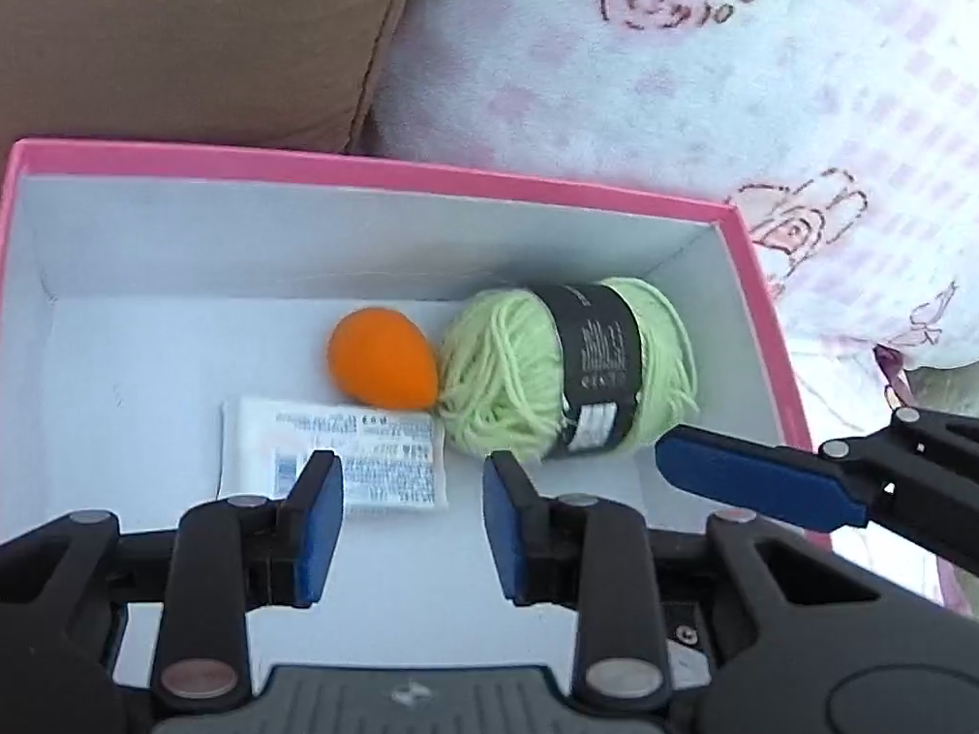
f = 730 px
Looking at the gripper camera image, is the orange egg-shaped ball narrower than 9.4 cm?
=> yes
Relative to the photo, should the open pink box at (x=362, y=164) be pushed down or up so it arrives at the orange egg-shaped ball?
=> down
For the orange egg-shaped ball at (x=383, y=359) to reach the location of the flat white packet at (x=381, y=465), what distances along the camera's left/right, up/down and forward/back are needed?
=> left: 0.1 cm, down: 4.2 cm, back: 0.5 cm
